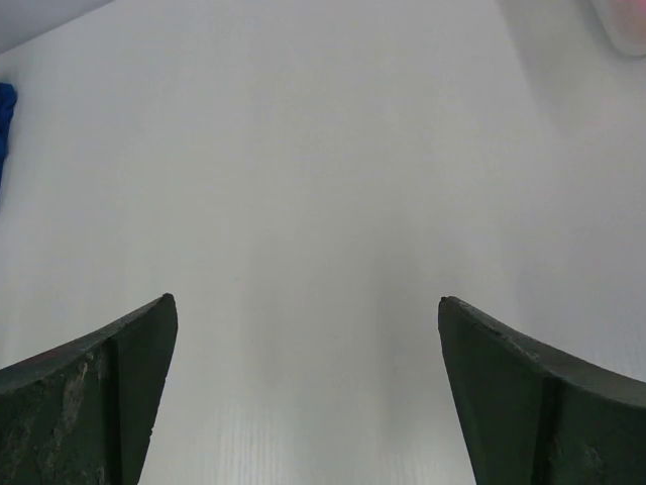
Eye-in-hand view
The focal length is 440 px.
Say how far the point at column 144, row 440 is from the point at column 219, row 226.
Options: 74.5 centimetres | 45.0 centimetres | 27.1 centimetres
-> 27.1 centimetres
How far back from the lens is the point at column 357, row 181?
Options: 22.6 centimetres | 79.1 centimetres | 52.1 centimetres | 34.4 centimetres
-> 34.4 centimetres
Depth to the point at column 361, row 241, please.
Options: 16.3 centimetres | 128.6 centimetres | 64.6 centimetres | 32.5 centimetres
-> 32.5 centimetres
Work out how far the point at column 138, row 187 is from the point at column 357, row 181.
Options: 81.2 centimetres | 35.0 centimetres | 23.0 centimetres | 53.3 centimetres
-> 23.0 centimetres
